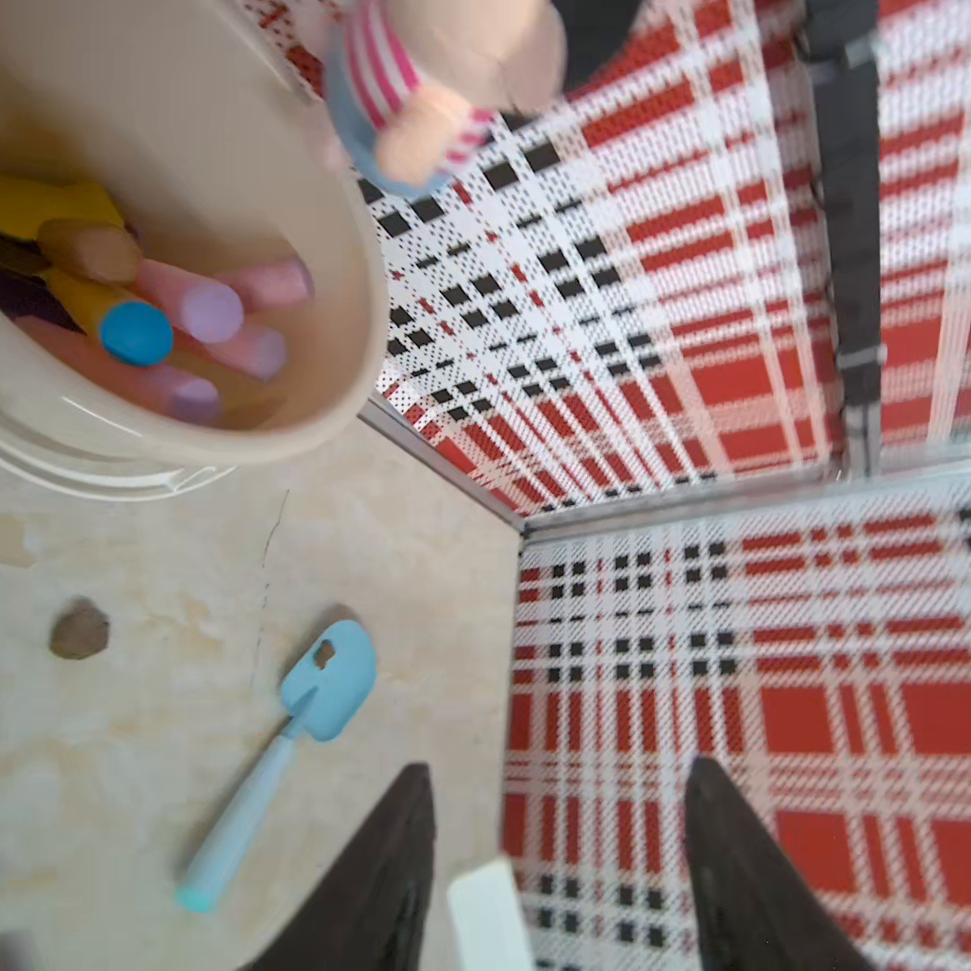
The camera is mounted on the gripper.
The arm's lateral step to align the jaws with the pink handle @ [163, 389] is 162 mm to the left.
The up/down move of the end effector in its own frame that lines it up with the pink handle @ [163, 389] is 18 mm up.
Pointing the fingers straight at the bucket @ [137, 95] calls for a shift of 208 mm to the left and 125 mm up.
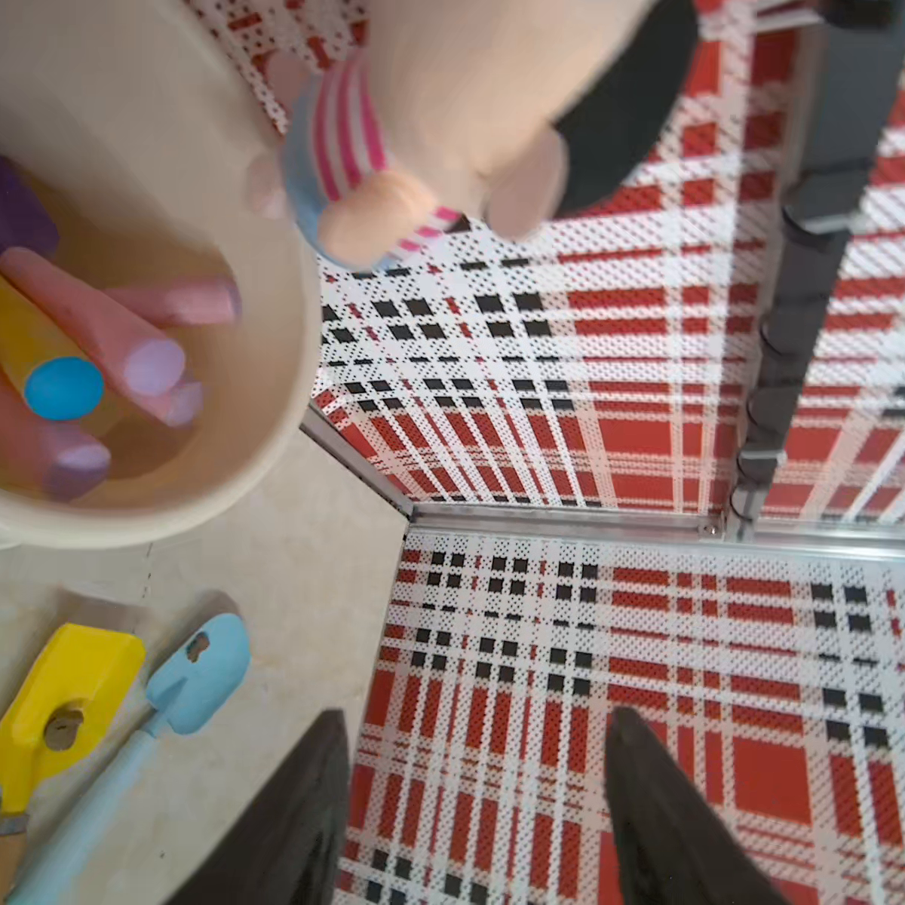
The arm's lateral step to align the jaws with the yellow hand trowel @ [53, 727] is 270 mm to the left.
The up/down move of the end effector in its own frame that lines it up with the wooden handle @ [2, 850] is 238 mm down.
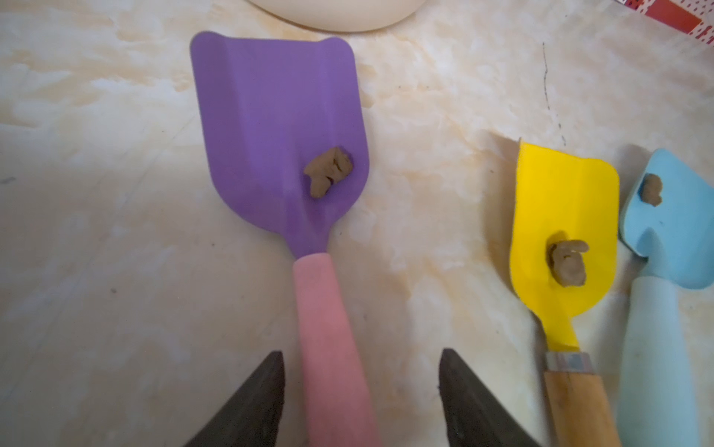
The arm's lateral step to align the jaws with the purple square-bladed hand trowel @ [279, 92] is 39 mm to the left.
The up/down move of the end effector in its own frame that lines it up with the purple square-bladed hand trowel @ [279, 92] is 85 mm up.
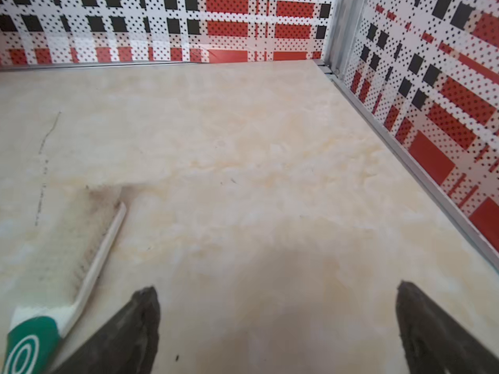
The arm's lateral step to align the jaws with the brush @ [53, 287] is 150 mm to the left.
